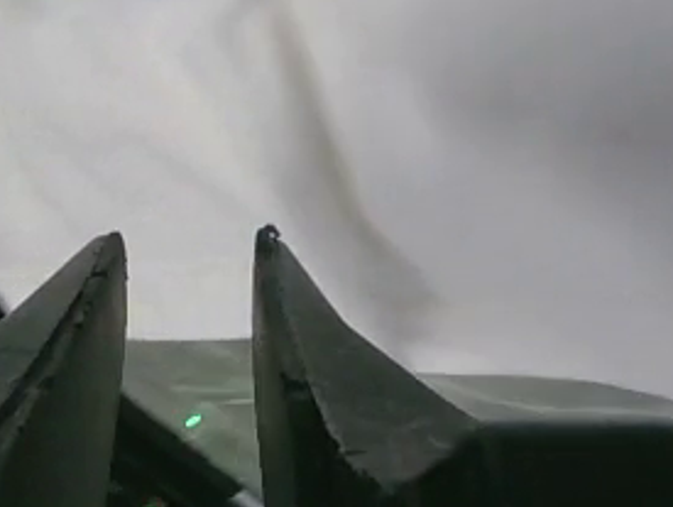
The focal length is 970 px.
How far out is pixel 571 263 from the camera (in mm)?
216

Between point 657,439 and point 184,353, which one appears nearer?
point 657,439

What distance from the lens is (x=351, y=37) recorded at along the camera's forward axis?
0.186 metres

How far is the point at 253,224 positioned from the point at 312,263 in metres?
0.018

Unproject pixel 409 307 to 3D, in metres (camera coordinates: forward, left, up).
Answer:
(0.245, -0.017, -0.013)

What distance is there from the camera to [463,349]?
0.251 meters

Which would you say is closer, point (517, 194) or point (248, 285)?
point (517, 194)

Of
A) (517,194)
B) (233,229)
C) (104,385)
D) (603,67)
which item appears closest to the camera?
(104,385)

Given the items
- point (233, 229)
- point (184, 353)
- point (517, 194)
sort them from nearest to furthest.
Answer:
point (517, 194) < point (233, 229) < point (184, 353)

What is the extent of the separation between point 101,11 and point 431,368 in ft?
0.415

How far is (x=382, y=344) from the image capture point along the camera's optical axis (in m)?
0.260

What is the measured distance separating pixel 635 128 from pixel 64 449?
12.6cm

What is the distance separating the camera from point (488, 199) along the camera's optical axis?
0.209 m

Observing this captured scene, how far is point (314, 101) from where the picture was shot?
0.663 feet

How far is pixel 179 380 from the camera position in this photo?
312mm

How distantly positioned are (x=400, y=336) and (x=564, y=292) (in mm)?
49

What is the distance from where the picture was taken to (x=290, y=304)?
114 millimetres

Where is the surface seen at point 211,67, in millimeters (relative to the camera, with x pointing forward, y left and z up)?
(204, 27, 40)

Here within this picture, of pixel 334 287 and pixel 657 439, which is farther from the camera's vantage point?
pixel 334 287

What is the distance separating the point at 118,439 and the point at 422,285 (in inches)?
5.76

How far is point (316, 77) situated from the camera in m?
0.197

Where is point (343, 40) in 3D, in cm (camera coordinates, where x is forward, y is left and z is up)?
(18.7, -0.1, 4.2)

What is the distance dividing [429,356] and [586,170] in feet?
0.263
